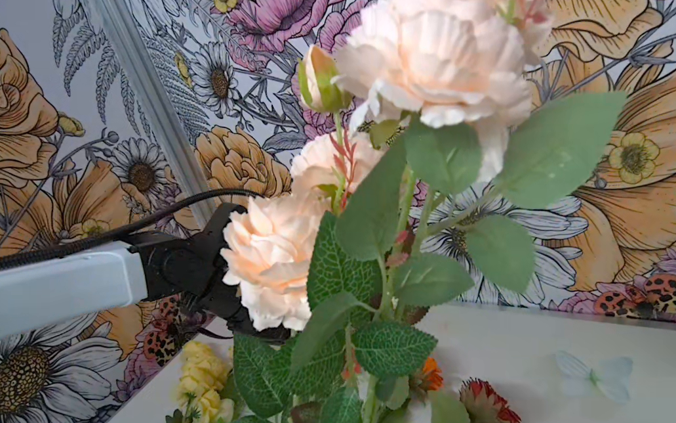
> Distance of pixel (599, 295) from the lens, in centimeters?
It's about 67 centimeters away.
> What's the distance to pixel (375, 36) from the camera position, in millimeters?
The camera is 160 millimeters from pixel (375, 36).
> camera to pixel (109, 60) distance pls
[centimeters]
I'd estimate 90 centimeters.
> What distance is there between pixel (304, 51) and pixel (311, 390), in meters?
The distance is about 0.63 meters.
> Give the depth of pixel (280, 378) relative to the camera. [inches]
Its depth is about 10 inches.
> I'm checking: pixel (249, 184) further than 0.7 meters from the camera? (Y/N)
Y
